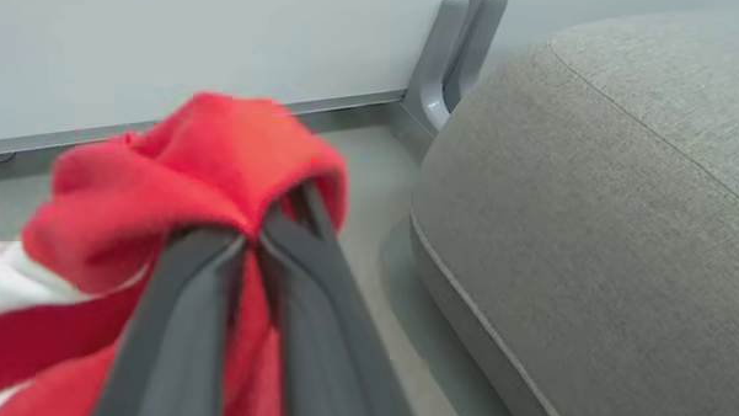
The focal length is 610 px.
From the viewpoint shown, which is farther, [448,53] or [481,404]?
[448,53]

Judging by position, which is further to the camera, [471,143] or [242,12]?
[242,12]

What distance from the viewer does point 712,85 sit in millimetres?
479

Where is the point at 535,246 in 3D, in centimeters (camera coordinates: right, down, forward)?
(12.3, 2.7, 50.5)

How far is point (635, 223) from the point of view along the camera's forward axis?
0.448 meters

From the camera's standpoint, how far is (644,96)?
0.472 meters

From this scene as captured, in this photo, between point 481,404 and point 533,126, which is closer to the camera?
point 533,126

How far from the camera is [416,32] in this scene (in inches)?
31.04

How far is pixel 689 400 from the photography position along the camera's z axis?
436 millimetres

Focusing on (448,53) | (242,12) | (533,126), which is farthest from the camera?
(448,53)

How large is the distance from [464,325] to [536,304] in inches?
3.84

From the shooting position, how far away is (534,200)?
0.500 meters

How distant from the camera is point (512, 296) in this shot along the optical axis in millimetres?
533

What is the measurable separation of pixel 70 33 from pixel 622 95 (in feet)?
1.548

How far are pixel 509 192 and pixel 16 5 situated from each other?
45.3 cm

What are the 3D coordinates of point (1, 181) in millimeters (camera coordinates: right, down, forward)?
(-415, -24, 619)

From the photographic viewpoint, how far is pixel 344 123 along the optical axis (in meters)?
0.901

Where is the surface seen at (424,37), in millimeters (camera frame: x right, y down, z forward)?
(75, -226, 806)

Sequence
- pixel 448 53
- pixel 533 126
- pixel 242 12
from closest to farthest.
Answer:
1. pixel 533 126
2. pixel 242 12
3. pixel 448 53

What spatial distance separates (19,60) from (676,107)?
0.545 metres

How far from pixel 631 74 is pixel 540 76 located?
0.062 metres

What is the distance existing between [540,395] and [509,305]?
71 mm

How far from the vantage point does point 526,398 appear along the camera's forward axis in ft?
1.811
